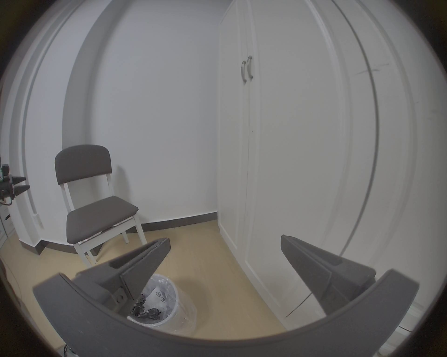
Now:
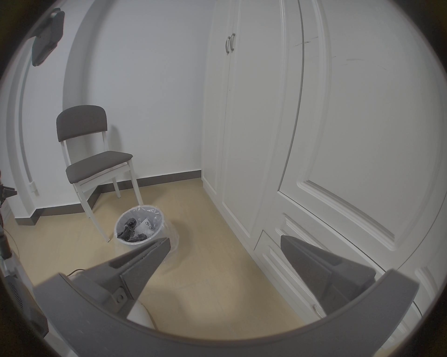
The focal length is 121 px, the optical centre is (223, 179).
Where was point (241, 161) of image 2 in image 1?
[273, 227]
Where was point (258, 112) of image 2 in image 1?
[303, 171]
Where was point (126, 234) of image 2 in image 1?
[134, 311]
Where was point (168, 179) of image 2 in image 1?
[180, 223]
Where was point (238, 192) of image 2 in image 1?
[267, 260]
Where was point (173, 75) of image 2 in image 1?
[182, 111]
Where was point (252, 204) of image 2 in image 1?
[287, 278]
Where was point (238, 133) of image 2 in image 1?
[269, 191]
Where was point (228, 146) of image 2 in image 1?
[253, 203]
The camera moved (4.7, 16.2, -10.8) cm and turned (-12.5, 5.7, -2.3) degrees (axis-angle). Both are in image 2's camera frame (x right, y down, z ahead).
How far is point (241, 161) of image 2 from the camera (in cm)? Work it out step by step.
Match in image 1: (273, 227)
Lens distortion: too large to triangulate
Depth ≈ 52.6 cm
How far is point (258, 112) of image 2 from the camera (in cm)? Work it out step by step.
Match in image 1: (303, 171)
Lens distortion: too large to triangulate
Depth ≈ 38.1 cm
